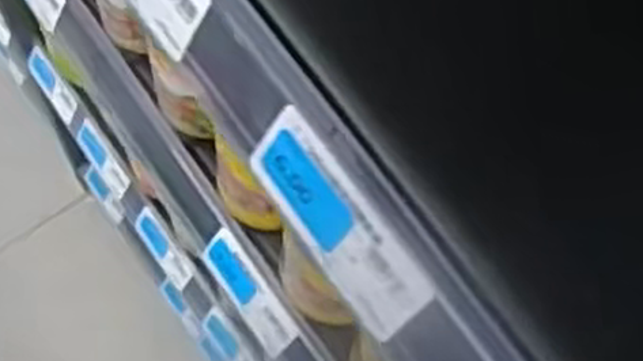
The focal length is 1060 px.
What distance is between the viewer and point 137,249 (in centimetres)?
141.8

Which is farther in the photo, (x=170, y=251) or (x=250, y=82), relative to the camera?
(x=170, y=251)

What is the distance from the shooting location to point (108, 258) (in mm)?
1436

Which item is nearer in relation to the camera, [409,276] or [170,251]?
[409,276]

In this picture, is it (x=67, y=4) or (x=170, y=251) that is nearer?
(x=67, y=4)

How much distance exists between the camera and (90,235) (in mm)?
1447

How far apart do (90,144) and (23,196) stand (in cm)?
48.1

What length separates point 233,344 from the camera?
3.314ft

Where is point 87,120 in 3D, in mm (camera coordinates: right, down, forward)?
(-230, -59, 1038)

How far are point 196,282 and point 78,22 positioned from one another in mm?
353

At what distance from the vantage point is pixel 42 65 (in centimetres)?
104.7

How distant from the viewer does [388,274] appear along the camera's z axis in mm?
353

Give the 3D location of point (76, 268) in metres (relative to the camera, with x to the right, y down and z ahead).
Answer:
(-0.334, 0.119, 1.458)

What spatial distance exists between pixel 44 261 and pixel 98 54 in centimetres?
82.3

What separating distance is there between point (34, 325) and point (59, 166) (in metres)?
0.224

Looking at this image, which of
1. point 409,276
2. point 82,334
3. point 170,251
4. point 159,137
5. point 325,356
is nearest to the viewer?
point 409,276

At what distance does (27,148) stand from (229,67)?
1157 mm

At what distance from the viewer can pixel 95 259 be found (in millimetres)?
1444

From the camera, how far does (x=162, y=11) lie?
15.50 inches

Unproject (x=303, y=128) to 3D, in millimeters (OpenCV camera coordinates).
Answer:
(-6, -18, 357)

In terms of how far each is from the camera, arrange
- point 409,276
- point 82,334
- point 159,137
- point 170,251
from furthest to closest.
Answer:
point 82,334 → point 170,251 → point 159,137 → point 409,276

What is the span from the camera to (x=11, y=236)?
1.490 meters

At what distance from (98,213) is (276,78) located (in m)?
1.117
